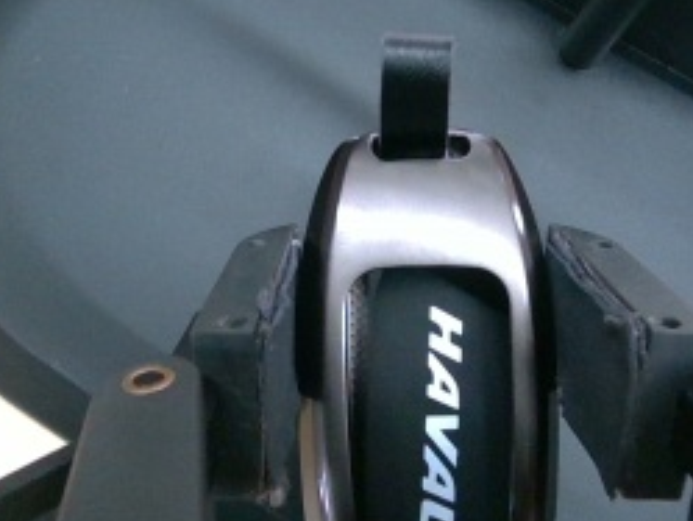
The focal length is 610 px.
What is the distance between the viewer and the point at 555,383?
0.089 metres

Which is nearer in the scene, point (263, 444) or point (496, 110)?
point (263, 444)

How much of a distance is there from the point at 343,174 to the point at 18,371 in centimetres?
10.2

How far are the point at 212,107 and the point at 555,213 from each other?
94 mm

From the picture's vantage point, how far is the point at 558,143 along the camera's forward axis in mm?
157

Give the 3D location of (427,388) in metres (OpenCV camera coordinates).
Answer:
(0.011, 0.018, 0.086)

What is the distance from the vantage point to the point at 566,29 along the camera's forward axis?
0.153 meters

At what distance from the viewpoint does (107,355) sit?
151 mm

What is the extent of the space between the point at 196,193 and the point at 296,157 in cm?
2.7

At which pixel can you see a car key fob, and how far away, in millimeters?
(421, 366), 86 millimeters

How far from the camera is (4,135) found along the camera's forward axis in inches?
6.28

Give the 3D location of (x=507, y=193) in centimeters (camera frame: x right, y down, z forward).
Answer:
(2.5, -1.1, 9.4)

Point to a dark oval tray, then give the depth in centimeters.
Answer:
[104, 143], 15.9 centimeters

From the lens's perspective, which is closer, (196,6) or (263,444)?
(263,444)

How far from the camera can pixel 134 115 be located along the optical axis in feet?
0.525

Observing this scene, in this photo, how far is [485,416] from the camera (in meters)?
0.085

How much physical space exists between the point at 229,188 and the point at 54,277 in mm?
49

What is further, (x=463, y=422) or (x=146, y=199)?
(x=146, y=199)

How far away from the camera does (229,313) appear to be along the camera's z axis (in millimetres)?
75
